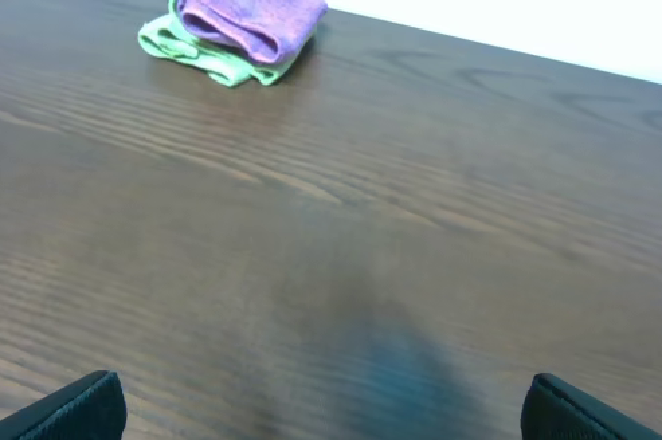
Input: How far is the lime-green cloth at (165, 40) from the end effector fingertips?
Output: 39.8 cm
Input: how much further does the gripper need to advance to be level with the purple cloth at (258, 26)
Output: 34.0 cm
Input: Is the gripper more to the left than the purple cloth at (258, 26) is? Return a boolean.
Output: false
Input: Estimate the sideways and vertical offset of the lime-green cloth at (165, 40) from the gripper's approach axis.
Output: 14.1 cm to the left and 6.3 cm up
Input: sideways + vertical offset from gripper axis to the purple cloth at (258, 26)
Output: 5.2 cm to the left and 7.5 cm up
